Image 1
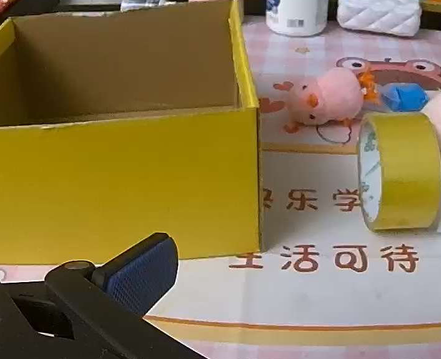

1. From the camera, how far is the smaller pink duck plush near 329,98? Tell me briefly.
Roughly 43.4 centimetres from the viewpoint.
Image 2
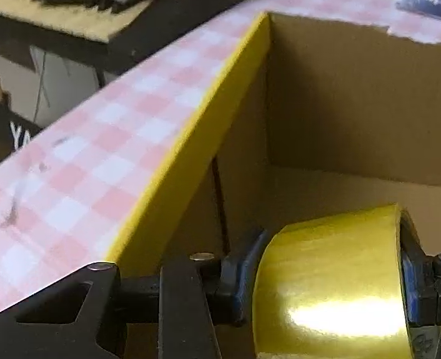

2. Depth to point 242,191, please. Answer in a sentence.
It's about 26.5 centimetres away.
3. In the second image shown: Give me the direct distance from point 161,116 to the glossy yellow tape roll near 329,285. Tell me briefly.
approx 30.5 centimetres
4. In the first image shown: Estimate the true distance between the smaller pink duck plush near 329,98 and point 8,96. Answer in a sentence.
It's about 32.0 centimetres.
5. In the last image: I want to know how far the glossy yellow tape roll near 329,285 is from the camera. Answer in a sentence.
Its depth is about 10.9 centimetres.
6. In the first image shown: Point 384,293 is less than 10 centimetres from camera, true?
No
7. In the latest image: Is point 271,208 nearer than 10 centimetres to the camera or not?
No
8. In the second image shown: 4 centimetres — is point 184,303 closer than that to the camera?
No
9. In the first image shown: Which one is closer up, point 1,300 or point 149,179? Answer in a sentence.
Pretty sure it's point 1,300.
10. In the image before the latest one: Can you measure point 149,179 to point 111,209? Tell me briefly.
Estimated: 3.6 centimetres.
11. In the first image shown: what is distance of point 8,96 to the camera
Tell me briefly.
Depth: 42.9 centimetres.
